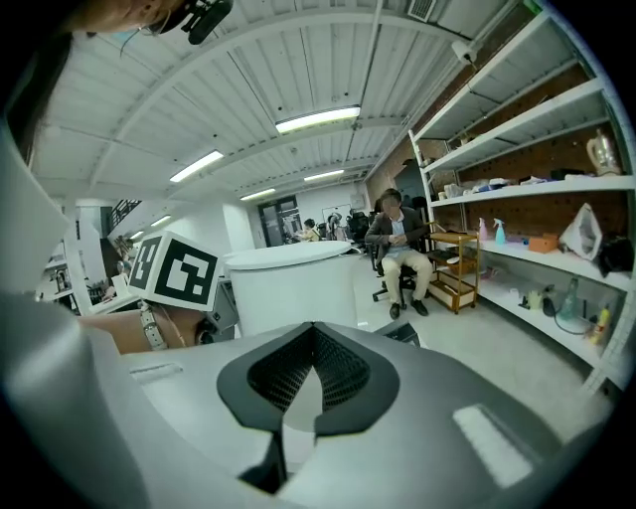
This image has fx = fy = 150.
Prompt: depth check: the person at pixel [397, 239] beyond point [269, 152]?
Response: No.

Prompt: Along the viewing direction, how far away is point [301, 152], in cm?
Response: About 318.6 cm.

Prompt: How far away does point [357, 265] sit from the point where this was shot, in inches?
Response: I'd say 122.6 in.

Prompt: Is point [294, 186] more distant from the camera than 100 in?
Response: Yes.

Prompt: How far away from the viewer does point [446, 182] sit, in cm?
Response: It's 164.8 cm away.

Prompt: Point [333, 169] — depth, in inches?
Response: The camera is 164.4 in from point [333, 169].

